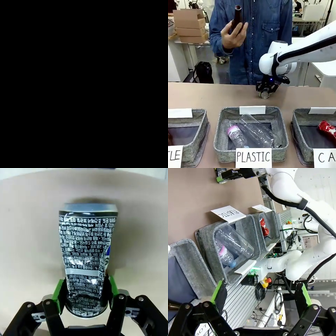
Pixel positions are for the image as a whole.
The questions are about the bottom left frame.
[request] Estimate depth: pixel (72, 283). In centimetres, please. Number only.
[reply] 11.8
[request] Estimate depth: the dark can at (86, 259). In centimetres, please. Number only.
[reply] 10.6
[request] Estimate depth: the tan table at (11, 231). In centimetres, please. Number only.
[reply] 15.7
[request] Estimate depth: pixel (56, 265). In centimetres, please. Number only.
[reply] 16.4
